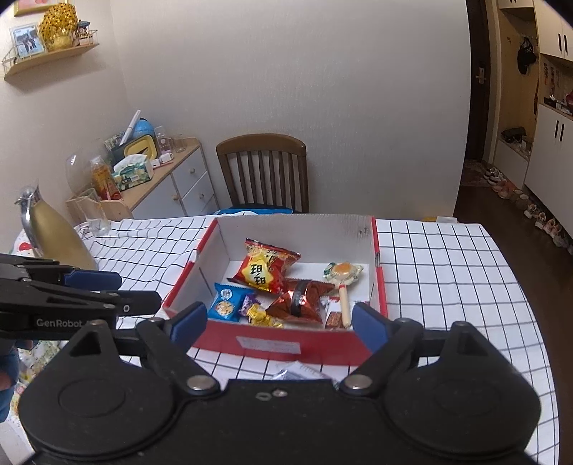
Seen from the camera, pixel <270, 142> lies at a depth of 1.096 meters.
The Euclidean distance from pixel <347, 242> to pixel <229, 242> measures 0.218 meters.
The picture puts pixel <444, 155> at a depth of 1.031 meters.
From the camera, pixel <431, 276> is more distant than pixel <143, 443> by 0.391 meters.
